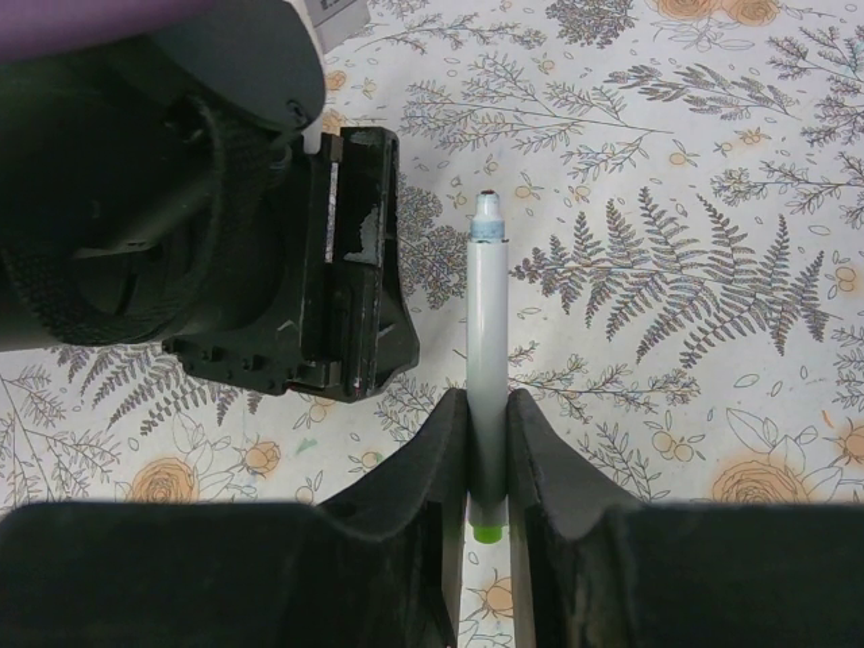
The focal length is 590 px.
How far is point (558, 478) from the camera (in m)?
0.088
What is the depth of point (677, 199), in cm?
31.6
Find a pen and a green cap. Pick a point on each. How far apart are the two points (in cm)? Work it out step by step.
Pen: pixel (486, 323), depth ≈ 12.7 cm
Green cap: pixel (486, 533), depth ≈ 13.5 cm
Offset across the image ≈ 4.8 cm
Depth offset = 13.5 - 12.7 = 0.8 cm
Distance = √(offset across the image² + depth offset²) = √(4.8² + 0.8²) = 4.9 cm
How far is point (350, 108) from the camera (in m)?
0.379
